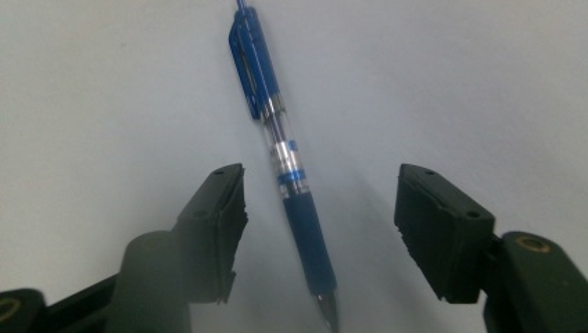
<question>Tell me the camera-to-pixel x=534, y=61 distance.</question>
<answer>Approximately 13 cm</answer>
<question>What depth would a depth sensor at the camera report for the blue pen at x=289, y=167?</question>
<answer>Approximately 13 cm</answer>
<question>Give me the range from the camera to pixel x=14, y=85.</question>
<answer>Approximately 14 cm</answer>
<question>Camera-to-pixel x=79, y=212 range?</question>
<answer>Approximately 13 cm</answer>
